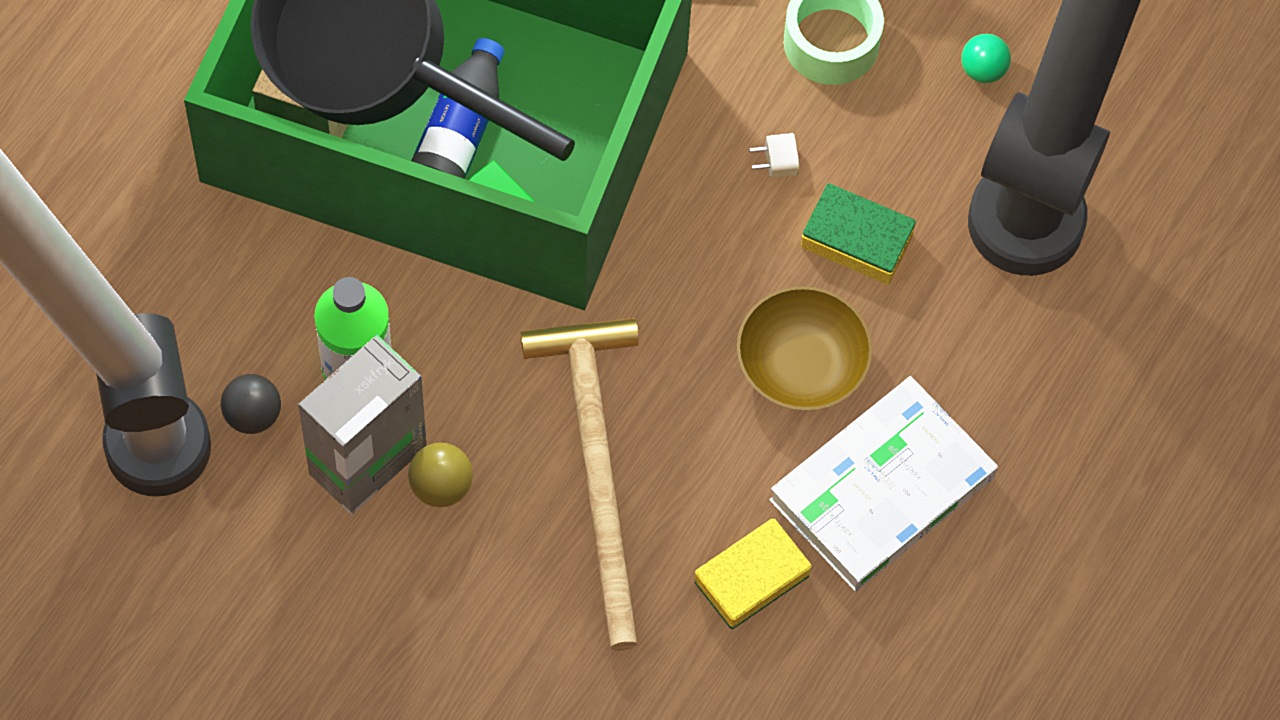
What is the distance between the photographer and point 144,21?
3578mm

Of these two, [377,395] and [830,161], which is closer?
[377,395]

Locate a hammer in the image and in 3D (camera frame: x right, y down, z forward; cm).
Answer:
(596, 454), at (-4.1, 8.9, 337.6)

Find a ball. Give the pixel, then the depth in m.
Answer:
[986, 58], 3.534 m

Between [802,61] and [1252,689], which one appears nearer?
[1252,689]

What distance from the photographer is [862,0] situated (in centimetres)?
356.3

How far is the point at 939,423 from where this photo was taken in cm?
339.2

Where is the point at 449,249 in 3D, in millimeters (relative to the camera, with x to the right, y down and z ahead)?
(-183, -106, 3445)

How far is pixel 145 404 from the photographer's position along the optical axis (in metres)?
3.194

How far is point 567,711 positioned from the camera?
10.825 feet

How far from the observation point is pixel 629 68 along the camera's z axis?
140.47 inches

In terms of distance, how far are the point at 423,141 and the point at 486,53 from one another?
0.383 feet

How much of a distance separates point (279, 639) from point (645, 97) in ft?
2.008

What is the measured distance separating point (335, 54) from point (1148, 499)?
881 mm

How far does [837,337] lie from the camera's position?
11.321 ft

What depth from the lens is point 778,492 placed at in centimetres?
336.0

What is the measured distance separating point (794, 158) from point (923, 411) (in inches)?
11.53

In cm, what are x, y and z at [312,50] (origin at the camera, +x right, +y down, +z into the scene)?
(-31.3, -29.6, 343.6)
